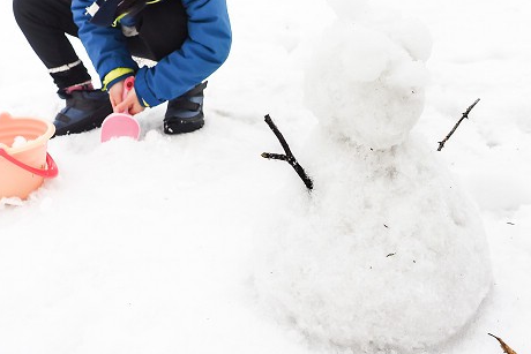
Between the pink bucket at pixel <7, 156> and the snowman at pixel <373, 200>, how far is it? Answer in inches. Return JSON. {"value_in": 25.1}
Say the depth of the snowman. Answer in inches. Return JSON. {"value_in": 27.1}
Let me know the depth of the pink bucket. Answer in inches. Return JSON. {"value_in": 36.7}
